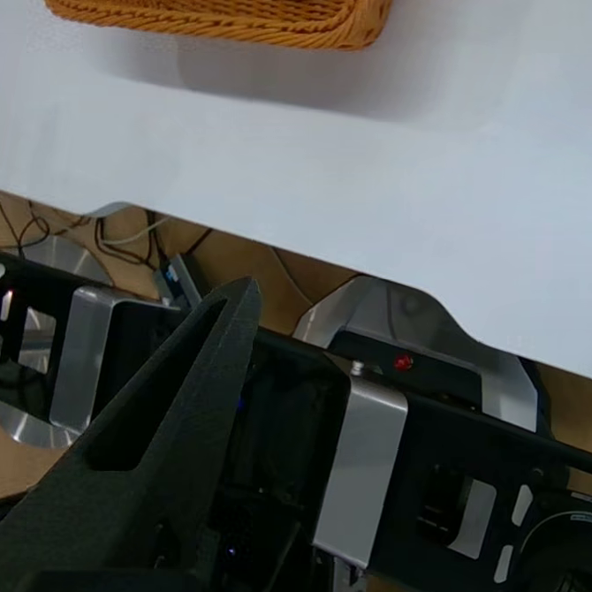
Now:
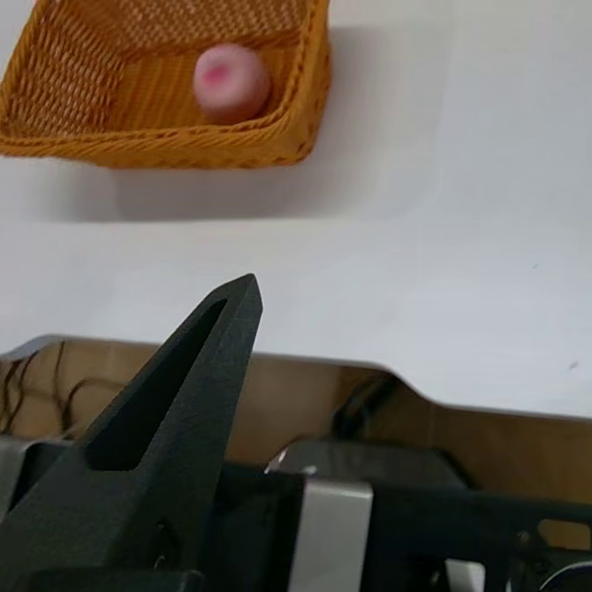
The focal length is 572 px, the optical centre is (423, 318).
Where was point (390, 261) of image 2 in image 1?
[451, 182]
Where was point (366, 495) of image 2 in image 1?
[402, 407]
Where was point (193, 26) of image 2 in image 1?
out of view
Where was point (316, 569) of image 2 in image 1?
[355, 461]
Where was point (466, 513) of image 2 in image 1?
[488, 442]
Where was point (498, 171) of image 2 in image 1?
[580, 95]
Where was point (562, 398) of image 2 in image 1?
out of view
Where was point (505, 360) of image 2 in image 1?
[548, 309]
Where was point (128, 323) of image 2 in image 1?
[196, 204]
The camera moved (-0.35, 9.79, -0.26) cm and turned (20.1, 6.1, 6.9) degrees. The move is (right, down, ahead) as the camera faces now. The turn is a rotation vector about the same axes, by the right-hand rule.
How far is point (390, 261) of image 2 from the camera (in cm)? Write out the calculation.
In image 1: (451, 182)
Lens distortion: small
Corrected for the turn = (451, 182) rotated by (-20.1, -6.1, -6.9) degrees = (385, 386)
Parallax in y = 386 - 261 = 125 px
Pixels from centre = 386 - 318 = 68 px
Depth = (focal length * move down - pixels from centre * move ahead) / parallax = (572 * 9.79 - 68 * (-0.26)) / 125 = (5599.88 - (-17.68)) / 125 = 5617.56 / 125 = 44.9 cm
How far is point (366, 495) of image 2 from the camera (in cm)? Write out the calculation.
In image 1: (402, 407)
Lens distortion: small
Corrected for the turn = (402, 407) rotated by (-20.1, -6.1, -6.9) degrees = (359, 642)
Parallax in y = 642 - 495 = 147 px
Pixels from centre = 642 - 318 = 324 px
Depth = (focal length * move down - pixels from centre * move ahead) / parallax = (572 * 9.79 - 324 * (-0.26)) / 147 = (5599.88 - (-84.24)) / 147 = 5684.12 / 147 = 38.7 cm
